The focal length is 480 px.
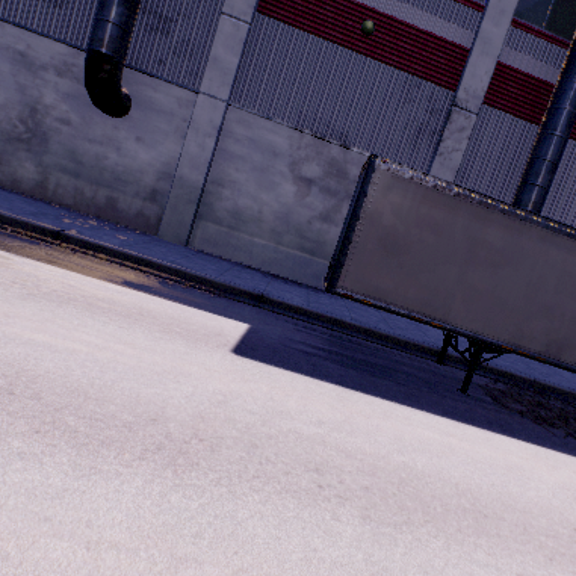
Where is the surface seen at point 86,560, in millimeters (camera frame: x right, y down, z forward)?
(-1226, 1713, 3235)

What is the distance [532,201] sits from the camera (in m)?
14.6

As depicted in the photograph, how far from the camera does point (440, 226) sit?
9.35m

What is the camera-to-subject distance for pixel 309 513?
14.1 feet

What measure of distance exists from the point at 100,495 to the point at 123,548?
60 centimetres

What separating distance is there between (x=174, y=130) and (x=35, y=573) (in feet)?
50.5

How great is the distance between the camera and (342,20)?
15939mm

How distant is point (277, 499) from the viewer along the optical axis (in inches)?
172

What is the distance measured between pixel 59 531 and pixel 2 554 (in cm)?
34

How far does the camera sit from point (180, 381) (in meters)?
6.40

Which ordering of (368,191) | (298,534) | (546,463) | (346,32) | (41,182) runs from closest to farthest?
1. (298,534)
2. (546,463)
3. (368,191)
4. (346,32)
5. (41,182)

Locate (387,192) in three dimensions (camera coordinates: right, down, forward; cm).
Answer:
(202, -187, 936)

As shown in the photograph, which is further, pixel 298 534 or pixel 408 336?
pixel 408 336

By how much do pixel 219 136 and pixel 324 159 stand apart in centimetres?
350

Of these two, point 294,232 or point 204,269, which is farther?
point 294,232

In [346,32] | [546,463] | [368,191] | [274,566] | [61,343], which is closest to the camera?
[274,566]

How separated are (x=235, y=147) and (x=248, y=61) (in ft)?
9.07

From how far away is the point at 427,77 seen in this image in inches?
631

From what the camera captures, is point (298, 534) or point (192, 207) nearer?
point (298, 534)

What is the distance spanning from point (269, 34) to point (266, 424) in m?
14.2

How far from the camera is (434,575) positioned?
151 inches

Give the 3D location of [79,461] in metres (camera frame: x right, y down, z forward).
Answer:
(-1.65, 1.42, 4.23)

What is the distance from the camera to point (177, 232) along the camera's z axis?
1695cm
